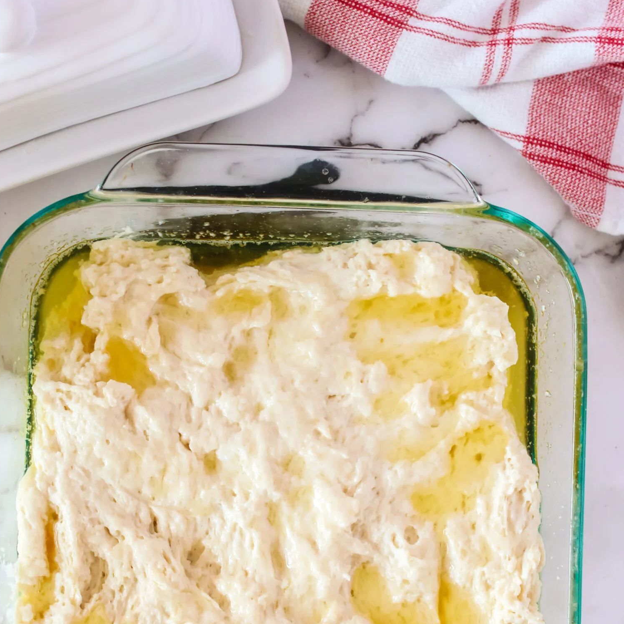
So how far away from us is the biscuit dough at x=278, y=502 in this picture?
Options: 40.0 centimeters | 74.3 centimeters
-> 40.0 centimeters
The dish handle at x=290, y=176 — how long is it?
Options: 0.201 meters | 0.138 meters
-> 0.138 meters
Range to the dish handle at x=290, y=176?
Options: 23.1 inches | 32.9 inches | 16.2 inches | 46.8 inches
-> 16.2 inches
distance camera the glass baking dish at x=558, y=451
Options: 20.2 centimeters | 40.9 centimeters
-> 40.9 centimeters
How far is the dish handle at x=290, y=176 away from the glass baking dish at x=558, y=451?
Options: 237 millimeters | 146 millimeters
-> 146 millimeters
